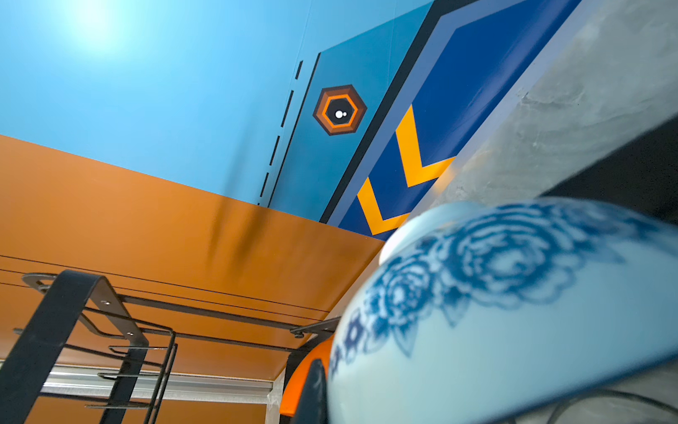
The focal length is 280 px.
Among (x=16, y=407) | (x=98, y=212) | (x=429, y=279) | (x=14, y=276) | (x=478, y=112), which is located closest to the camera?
(x=429, y=279)

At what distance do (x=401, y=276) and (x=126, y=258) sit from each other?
0.441 m

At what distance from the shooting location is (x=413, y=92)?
24.6 cm

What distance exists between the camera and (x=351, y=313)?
0.240 feet

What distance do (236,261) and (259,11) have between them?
0.965 ft

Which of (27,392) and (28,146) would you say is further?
(28,146)

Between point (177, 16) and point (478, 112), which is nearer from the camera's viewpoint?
point (177, 16)

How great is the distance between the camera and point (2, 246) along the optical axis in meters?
0.351

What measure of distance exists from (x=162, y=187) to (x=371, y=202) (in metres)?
0.231

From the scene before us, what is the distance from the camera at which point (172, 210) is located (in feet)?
1.070

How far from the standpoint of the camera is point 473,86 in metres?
0.244

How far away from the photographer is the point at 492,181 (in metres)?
0.214

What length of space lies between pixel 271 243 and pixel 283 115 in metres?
0.175

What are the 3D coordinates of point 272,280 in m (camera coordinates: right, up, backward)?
(-0.103, -0.099, -0.435)

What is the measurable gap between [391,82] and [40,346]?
268 mm

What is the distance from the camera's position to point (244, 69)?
8.98 inches

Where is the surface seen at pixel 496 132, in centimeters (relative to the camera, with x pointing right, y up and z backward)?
(12.4, 5.8, -22.4)

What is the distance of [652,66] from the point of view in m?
0.141

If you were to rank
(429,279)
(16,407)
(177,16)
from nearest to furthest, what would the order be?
(429,279), (16,407), (177,16)

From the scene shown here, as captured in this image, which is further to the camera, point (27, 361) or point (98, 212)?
point (98, 212)

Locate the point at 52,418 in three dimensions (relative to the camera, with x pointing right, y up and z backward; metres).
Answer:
(-0.598, -0.403, -0.578)

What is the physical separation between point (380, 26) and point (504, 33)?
0.316 feet

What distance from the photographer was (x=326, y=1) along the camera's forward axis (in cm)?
20.1
